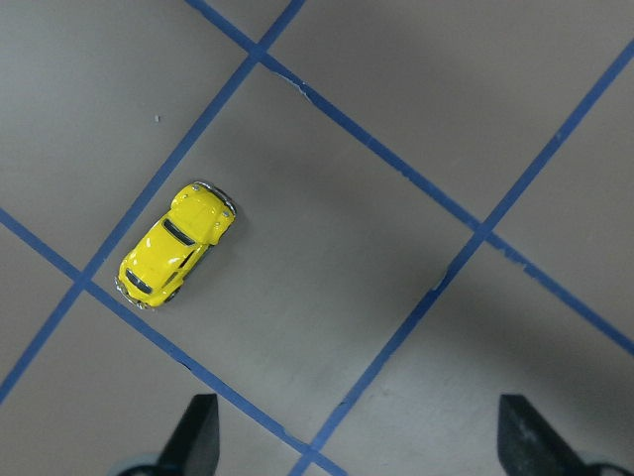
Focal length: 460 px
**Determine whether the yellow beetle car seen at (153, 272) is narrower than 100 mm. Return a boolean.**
True

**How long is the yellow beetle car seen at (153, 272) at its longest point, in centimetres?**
11.6

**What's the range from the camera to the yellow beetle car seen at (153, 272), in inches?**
13.7

